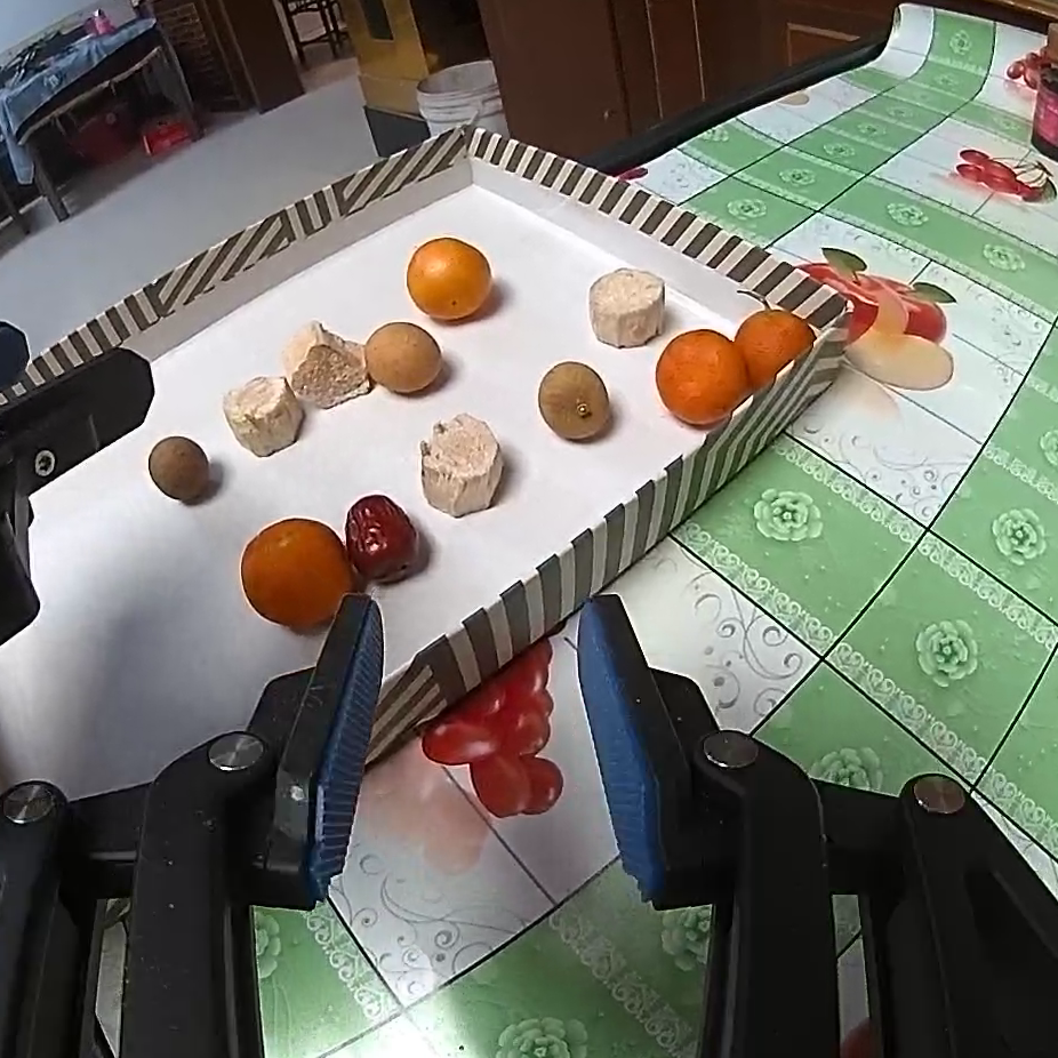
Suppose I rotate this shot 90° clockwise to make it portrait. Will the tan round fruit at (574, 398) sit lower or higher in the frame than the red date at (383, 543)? lower
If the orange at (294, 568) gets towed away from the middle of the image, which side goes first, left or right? left
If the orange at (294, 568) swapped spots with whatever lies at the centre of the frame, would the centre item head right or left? left
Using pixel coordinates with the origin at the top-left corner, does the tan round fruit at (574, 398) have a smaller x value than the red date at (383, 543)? no
